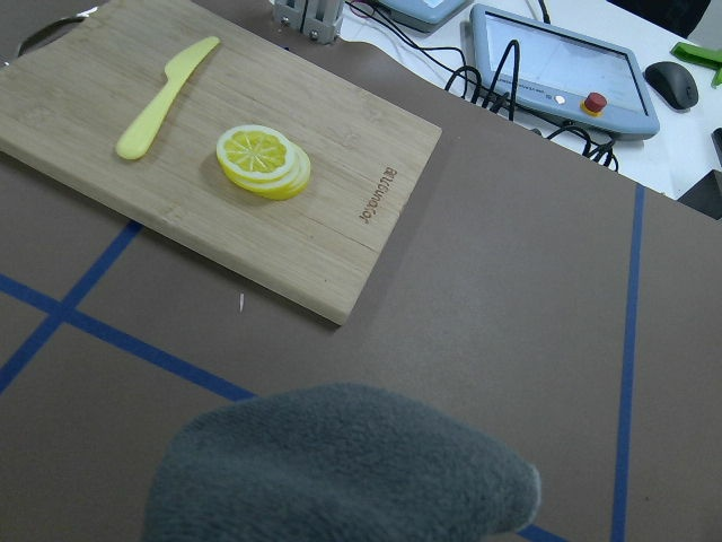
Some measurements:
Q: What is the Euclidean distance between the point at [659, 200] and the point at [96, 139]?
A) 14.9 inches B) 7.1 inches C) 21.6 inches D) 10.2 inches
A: C)
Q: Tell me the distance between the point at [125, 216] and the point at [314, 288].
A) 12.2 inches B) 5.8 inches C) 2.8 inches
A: B)
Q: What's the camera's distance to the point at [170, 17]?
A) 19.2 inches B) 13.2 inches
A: A)
